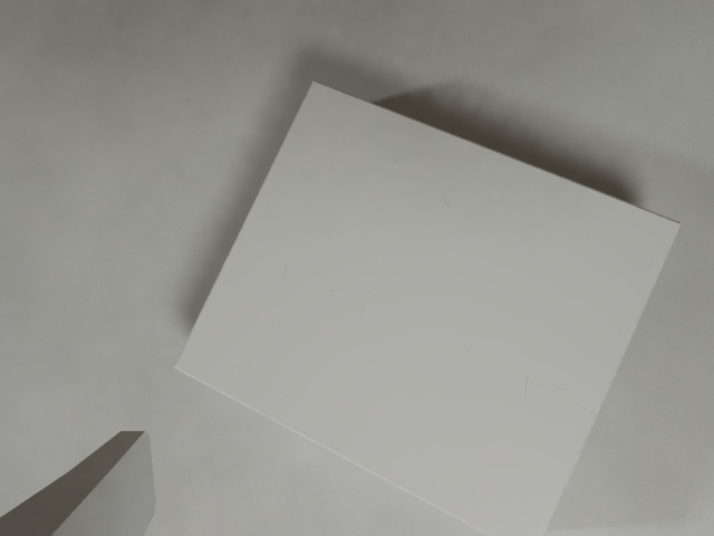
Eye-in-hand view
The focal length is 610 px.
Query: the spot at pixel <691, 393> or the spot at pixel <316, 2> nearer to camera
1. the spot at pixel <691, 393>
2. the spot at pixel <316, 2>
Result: 1. the spot at pixel <691, 393>
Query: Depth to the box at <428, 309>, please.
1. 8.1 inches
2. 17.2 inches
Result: 1. 8.1 inches
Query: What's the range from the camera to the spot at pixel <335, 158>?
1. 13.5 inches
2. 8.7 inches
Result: 2. 8.7 inches
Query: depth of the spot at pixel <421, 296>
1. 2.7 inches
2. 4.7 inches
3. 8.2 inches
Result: 3. 8.2 inches
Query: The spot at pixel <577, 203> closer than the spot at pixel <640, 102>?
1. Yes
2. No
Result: 1. Yes
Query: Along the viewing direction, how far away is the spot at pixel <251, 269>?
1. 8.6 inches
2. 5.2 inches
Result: 1. 8.6 inches
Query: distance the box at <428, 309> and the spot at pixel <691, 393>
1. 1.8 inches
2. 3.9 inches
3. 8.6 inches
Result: 2. 3.9 inches
